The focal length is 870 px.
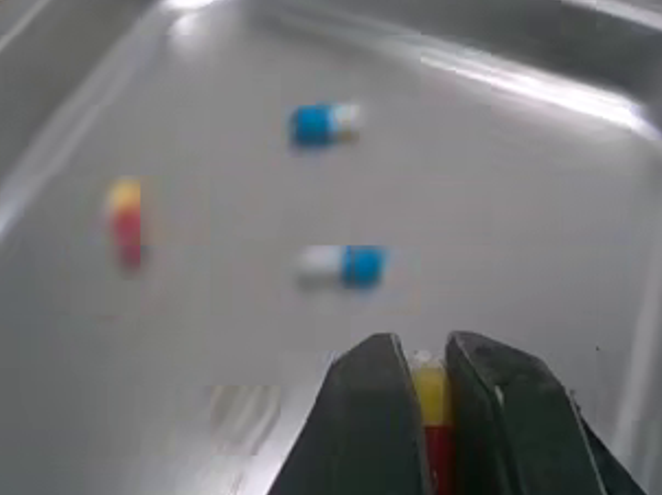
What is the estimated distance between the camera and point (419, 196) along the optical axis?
0.225 meters

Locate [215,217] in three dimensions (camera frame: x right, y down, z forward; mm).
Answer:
(-28, -7, 217)

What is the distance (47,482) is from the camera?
6.81 inches

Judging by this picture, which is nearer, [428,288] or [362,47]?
[428,288]

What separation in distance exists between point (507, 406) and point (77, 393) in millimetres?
130

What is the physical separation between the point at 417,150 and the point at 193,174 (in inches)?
2.37

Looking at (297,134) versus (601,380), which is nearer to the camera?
(601,380)

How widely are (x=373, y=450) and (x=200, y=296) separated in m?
0.134

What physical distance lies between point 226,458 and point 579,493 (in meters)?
0.121

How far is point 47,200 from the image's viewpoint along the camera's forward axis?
21.7 centimetres

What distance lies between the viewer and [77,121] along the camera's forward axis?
23.3cm

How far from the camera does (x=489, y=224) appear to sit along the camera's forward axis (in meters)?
0.220

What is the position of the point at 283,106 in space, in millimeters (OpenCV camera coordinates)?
(-13, -39, 242)

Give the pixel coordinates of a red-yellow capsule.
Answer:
(432,419)

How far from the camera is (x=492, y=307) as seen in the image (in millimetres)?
204

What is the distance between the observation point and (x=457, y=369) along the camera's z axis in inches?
3.55

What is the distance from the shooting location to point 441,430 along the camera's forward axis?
0.091 meters

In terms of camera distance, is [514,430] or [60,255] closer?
[514,430]
